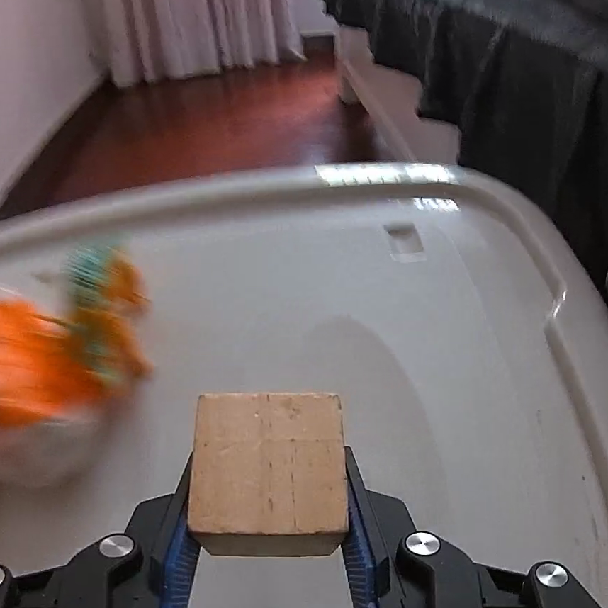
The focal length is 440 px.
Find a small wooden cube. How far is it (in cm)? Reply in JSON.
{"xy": [269, 463], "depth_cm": 9.3}
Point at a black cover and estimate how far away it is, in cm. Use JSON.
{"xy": [596, 80], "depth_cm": 16.0}
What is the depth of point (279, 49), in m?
1.498
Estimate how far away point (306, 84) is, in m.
1.358
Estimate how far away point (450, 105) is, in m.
0.372
